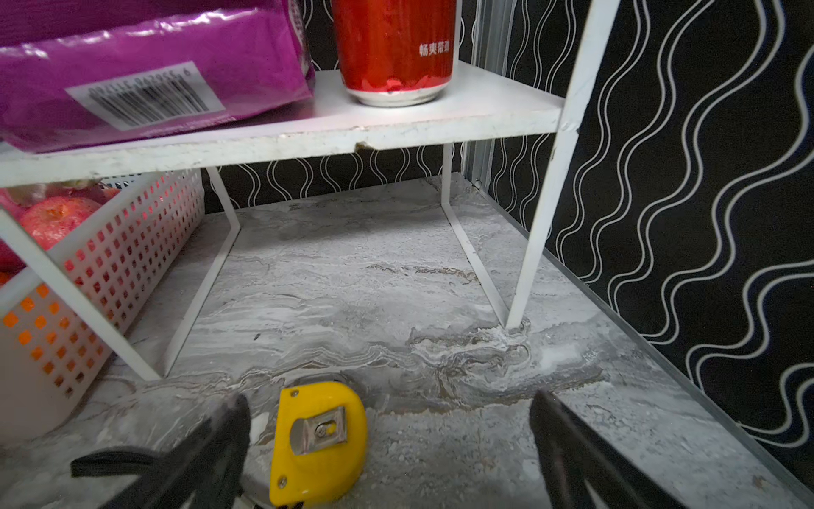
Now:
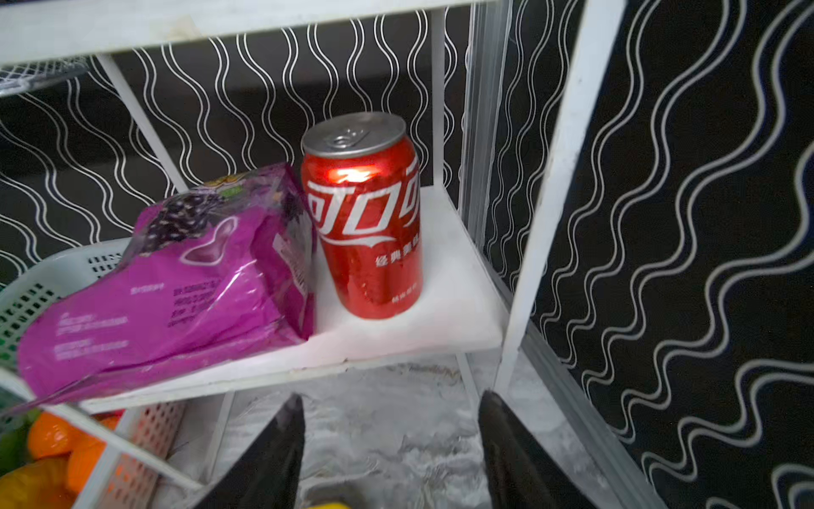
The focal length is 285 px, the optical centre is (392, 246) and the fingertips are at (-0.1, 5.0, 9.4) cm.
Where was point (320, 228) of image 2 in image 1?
out of view
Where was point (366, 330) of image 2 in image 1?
[380, 113]
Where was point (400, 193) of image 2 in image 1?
out of view
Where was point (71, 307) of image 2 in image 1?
out of view
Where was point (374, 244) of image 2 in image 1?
out of view
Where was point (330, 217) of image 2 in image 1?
out of view
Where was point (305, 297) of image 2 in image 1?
[306, 68]
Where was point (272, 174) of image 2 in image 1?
out of view
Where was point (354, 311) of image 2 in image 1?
[366, 89]
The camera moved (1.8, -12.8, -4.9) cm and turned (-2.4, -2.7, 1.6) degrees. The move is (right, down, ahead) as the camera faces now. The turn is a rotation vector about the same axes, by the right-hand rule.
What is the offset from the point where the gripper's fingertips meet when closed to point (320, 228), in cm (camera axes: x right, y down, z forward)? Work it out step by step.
In image 1: out of view, so can't triangulate
Depth by eye ≈ 15.7 cm
Right of the camera = (x − centre x) × depth / focal length = (320 − 392) × 15.7 / 285 = -4.0 cm
Down from the camera = (y − centre y) × depth / focal length = (228 − 246) × 15.7 / 285 = -1.0 cm
Offset = (right, down, depth) − fingertips = (-4.0, -1.0, 15.7) − (-0.1, 5.0, 9.4) = (-3.9, -6.0, 6.3) cm
Between the fingers? no
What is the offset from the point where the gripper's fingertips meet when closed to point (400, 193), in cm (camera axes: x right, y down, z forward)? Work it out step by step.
In image 1: out of view, so can't triangulate
Depth by eye ≈ 14.5 cm
Right of the camera = (x − centre x) × depth / focal length = (400 − 392) × 14.5 / 285 = 0.4 cm
Down from the camera = (y − centre y) × depth / focal length = (193 − 246) × 14.5 / 285 = -2.7 cm
Offset = (right, down, depth) − fingertips = (0.4, -2.7, 14.5) − (-0.1, 5.0, 9.4) = (0.5, -7.7, 5.1) cm
Between the fingers? no
